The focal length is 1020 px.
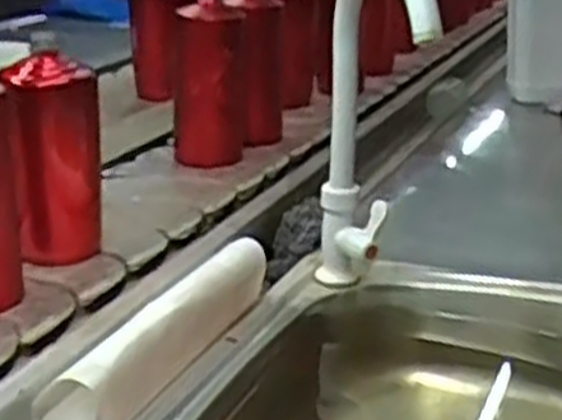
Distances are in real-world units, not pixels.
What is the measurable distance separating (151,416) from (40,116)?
0.327m

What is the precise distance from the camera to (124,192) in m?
1.127

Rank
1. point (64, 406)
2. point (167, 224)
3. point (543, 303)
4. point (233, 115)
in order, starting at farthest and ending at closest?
point (233, 115) → point (167, 224) → point (543, 303) → point (64, 406)

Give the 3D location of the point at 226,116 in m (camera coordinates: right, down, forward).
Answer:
(-0.066, -0.114, 1.254)

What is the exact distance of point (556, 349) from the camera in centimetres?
88.8

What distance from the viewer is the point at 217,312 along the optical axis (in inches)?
32.52

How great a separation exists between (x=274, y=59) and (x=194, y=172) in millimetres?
239

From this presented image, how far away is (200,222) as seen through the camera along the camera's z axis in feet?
3.342

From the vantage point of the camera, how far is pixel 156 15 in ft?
5.242

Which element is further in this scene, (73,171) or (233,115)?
(233,115)

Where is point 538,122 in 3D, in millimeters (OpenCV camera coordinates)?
(394, -134, 1550)

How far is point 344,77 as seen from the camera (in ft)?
2.943

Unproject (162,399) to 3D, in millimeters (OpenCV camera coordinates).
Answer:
(-84, 135, 729)

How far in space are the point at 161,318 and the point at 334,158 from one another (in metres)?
0.244

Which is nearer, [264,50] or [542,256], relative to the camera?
[542,256]

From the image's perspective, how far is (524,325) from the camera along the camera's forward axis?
35.56 inches

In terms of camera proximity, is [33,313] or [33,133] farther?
[33,133]

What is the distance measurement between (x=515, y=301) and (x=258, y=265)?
235 millimetres

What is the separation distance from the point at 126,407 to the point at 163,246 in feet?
0.928

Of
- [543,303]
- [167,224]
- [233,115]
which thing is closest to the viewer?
[543,303]

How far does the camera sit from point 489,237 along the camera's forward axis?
105.9 cm

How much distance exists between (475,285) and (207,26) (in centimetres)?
49.4

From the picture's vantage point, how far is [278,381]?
0.940m
